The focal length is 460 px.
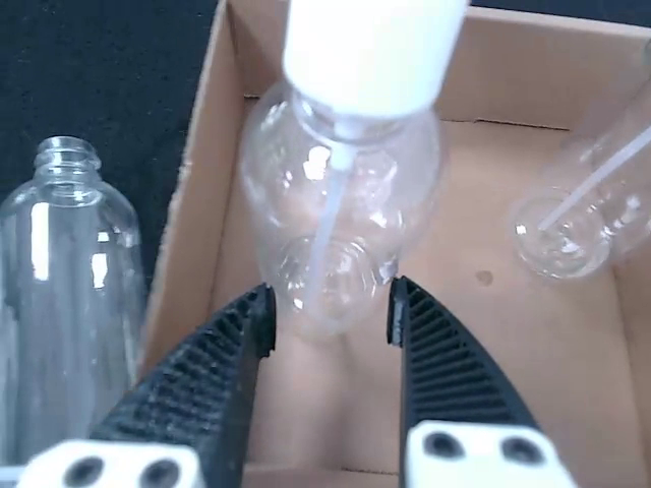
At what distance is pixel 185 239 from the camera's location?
0.131 m

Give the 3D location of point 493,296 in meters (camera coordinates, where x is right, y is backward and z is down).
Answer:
(0.065, -0.174, 0.022)

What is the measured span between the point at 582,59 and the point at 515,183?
51 mm

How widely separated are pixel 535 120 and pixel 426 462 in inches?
6.69

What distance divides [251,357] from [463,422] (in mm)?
51

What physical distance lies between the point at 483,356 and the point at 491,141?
0.420 ft

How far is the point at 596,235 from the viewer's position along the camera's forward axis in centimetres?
17.8

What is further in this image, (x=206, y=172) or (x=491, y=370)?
(x=206, y=172)

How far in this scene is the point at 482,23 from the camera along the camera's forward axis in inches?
6.21

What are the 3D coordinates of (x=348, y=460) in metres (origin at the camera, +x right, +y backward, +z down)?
(0.009, -0.152, 0.073)

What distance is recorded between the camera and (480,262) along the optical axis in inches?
7.06

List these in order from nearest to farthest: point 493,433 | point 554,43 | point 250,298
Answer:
point 493,433 < point 250,298 < point 554,43

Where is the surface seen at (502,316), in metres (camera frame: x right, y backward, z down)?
(0.068, -0.171, 0.029)

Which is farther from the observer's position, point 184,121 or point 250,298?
point 184,121

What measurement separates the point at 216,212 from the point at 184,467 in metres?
0.104

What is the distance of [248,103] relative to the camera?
0.652ft

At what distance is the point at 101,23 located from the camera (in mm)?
214

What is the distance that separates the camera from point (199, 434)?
0.083 m

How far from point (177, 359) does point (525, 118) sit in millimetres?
173

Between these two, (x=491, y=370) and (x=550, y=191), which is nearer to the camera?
(x=491, y=370)

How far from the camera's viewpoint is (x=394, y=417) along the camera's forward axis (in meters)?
0.157

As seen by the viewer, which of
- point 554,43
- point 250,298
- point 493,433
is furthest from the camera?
point 554,43

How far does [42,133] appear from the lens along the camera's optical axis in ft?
0.634
